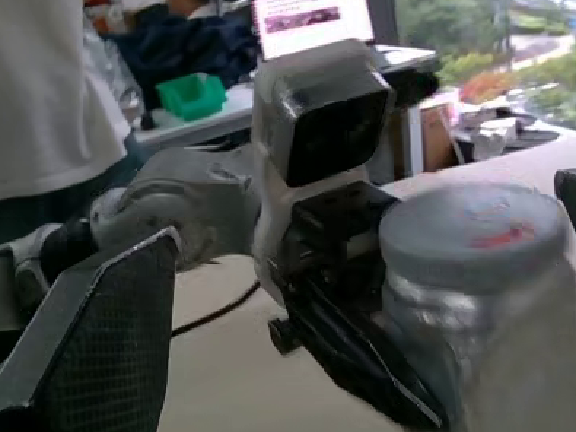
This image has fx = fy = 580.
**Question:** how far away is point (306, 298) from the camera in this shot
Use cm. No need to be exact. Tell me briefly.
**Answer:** Measured from the camera, point (306, 298) is 21 cm away.

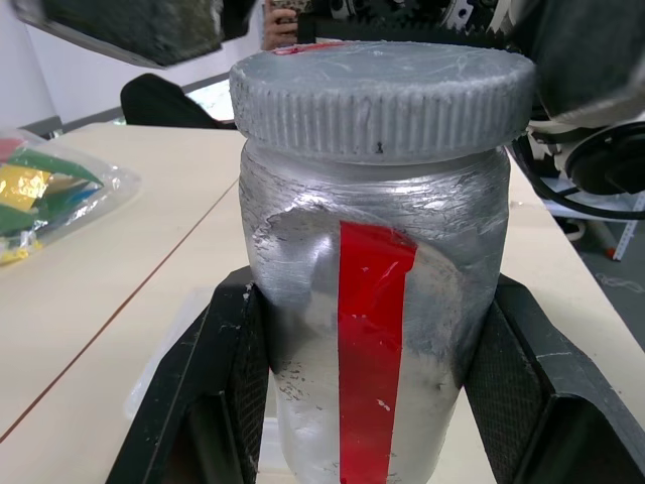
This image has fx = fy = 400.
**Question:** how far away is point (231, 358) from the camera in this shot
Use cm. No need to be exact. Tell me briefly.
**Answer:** Measured from the camera, point (231, 358) is 6 cm away.

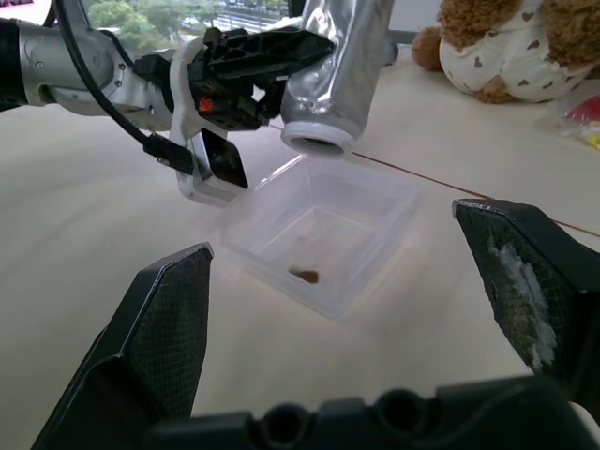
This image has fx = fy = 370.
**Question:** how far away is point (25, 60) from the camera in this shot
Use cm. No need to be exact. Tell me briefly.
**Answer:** Measured from the camera, point (25, 60) is 25 cm away.

